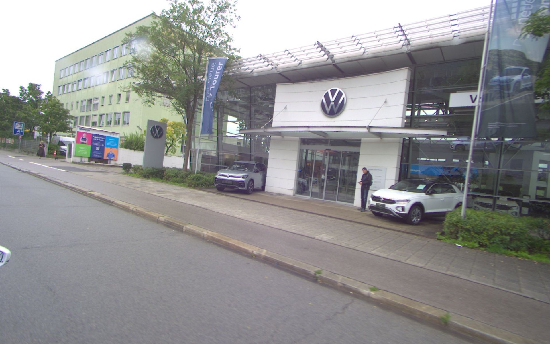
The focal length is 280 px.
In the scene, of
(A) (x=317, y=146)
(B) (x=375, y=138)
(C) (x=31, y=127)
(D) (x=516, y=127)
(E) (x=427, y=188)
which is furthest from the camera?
(C) (x=31, y=127)

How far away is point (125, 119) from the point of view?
40.5 metres

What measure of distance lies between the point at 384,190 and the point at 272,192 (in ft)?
22.4

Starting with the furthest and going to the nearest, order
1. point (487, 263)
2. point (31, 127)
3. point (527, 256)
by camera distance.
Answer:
point (31, 127)
point (527, 256)
point (487, 263)

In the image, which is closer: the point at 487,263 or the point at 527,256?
the point at 487,263

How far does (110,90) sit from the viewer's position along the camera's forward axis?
43.2 m

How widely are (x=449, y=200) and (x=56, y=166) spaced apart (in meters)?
25.9

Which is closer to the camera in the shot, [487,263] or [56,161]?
[487,263]

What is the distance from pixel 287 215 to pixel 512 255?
6003 millimetres

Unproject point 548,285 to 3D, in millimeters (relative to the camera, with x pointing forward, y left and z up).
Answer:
(5089, -4893, -1833)

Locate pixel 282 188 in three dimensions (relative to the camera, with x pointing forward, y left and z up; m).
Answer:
(15.93, -0.32, -0.48)

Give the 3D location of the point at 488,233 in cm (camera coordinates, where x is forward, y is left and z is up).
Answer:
(753, -567, -138)

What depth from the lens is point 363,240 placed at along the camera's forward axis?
7.11 meters

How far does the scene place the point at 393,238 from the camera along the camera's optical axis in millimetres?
7651

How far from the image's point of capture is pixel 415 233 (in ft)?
28.2

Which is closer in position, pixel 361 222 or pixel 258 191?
pixel 361 222

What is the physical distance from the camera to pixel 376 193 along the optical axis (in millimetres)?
10569

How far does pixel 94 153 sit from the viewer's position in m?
27.0

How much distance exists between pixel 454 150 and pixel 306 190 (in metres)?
29.0

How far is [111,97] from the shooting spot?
142 ft

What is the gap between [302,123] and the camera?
1540 cm

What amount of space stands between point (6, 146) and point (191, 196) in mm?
45343

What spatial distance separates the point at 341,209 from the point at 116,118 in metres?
41.5
